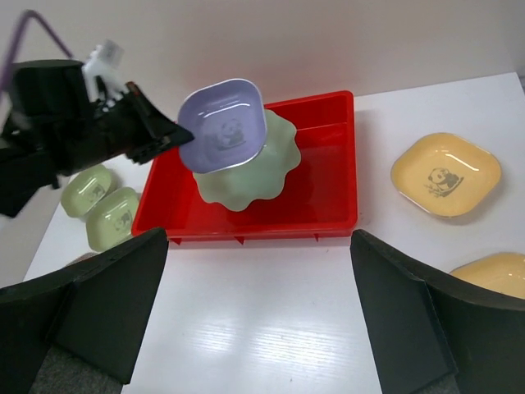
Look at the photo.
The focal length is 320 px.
**Question:** Estimate the true distance between the yellow dish seen at <445, 174> and the green dish seen at <92, 185>.
Options: 166 cm | 84 cm | 329 cm | 653 cm
**Answer:** 84 cm

**Question:** the yellow dish seen at <445, 174>, width
Options: 29 cm | 20 cm | 14 cm
**Answer:** 14 cm

**Question:** Depth to the green dish seen at <92, 185>, please.
Options: 56 cm | 86 cm
**Answer:** 86 cm

